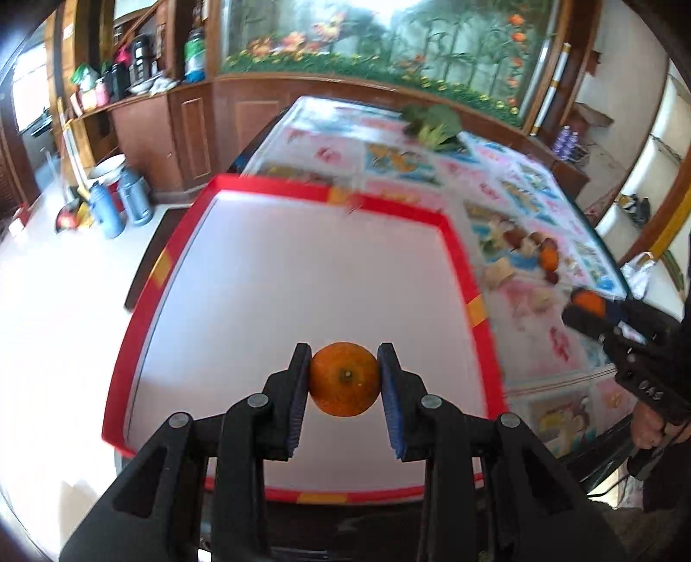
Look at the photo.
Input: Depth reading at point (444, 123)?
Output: 41.3 centimeters.
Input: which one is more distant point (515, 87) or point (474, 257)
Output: Point (515, 87).
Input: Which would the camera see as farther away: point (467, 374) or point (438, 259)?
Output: Point (438, 259).
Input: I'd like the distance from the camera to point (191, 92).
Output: 86.0 centimeters.
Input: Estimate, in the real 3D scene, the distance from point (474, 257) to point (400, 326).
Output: 14.6 centimeters.
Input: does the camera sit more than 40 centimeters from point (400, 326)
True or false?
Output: False.
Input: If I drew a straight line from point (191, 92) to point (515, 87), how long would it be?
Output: 169.3 centimeters.
